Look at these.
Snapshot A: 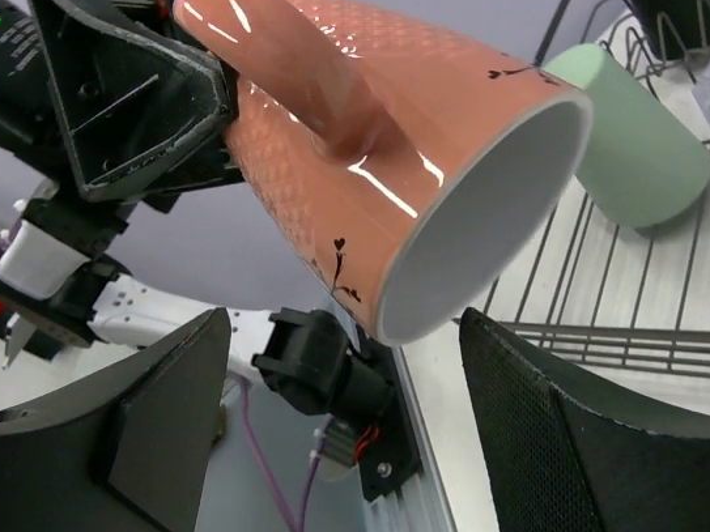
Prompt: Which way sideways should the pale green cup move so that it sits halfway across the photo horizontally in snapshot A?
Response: Left

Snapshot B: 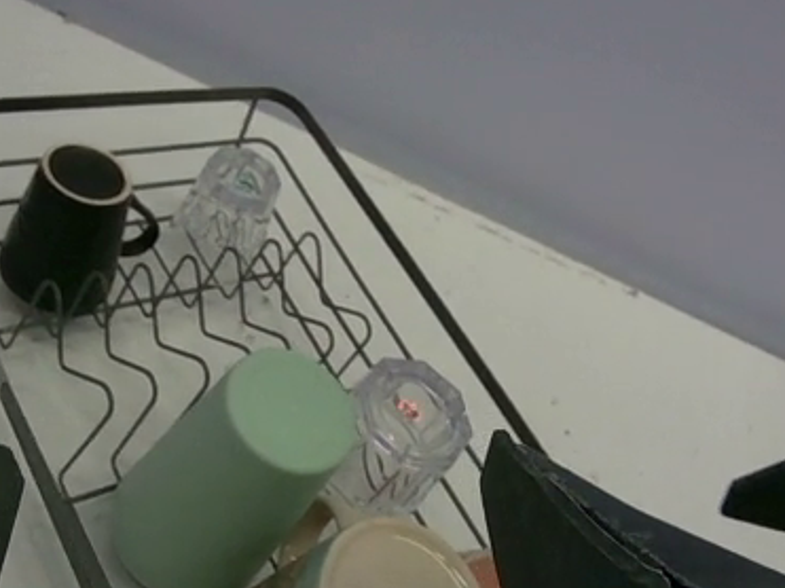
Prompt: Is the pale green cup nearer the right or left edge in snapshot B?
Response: Left

